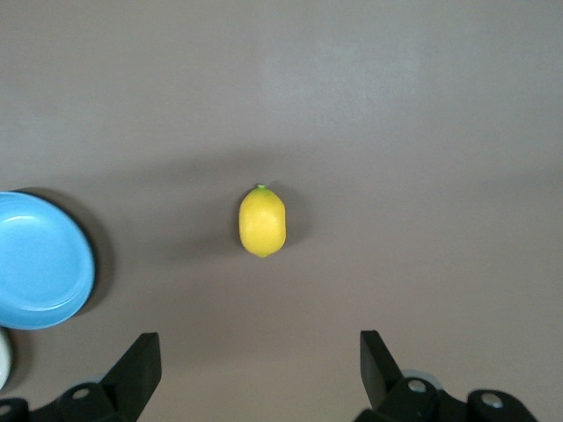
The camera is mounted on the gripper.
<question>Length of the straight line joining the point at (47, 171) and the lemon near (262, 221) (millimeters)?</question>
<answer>~303 millimeters</answer>
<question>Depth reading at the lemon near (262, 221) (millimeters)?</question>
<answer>~409 millimeters</answer>
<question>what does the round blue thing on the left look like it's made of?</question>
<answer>Smooth plastic, by the look of it</answer>
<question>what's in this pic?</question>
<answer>A wrist-camera view of a yellow lemon on a plain grey surface, with part of a blue dish at the left and black gripper fingers at the bottom.</answer>
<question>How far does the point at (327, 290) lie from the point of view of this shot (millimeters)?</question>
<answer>~497 millimeters</answer>
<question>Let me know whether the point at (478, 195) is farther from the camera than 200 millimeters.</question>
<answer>yes</answer>
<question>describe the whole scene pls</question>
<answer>A yellow lemon sits near the middle of a plain greyish surface, with a round blue dish partly cut off at the left edge. Just below the dish, a bit of a whitish object is visible at the edge of the frame. Two black gripper fingers reach in from the bottom.</answer>
